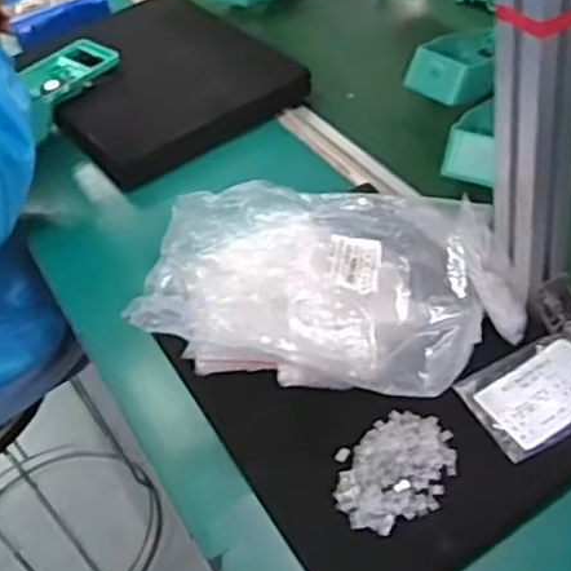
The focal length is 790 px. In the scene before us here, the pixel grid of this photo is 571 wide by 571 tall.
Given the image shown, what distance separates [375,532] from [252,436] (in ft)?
0.409

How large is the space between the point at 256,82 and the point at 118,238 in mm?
261

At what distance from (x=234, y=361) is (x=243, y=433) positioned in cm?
5.7

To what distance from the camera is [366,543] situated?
0.509m

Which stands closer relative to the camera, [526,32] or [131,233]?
[526,32]

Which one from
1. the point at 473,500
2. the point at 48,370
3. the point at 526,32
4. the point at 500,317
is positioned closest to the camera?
the point at 526,32

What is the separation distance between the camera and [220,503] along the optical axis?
1.829 ft

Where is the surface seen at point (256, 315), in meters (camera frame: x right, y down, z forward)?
(-0.021, 0.023, 0.596)

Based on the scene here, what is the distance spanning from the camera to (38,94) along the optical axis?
953mm

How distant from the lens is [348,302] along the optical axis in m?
0.591

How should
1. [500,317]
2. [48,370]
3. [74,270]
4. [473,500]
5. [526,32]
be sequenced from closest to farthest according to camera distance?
1. [526,32]
2. [473,500]
3. [500,317]
4. [74,270]
5. [48,370]

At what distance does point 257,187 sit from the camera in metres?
0.678

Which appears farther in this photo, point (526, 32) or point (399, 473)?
point (399, 473)

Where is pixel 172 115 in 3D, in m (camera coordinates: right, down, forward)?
(-0.127, -0.193, 0.902)

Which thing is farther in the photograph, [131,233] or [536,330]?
[131,233]

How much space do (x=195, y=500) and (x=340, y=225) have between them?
9.56 inches

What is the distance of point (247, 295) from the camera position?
0.609 meters

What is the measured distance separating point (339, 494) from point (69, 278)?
357mm

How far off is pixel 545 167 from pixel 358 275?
163mm

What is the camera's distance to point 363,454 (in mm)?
551

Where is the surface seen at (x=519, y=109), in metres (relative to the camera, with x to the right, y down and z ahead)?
(0.152, -0.114, 0.496)

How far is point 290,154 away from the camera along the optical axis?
2.783 ft

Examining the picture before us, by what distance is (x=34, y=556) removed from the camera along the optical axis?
1274 millimetres
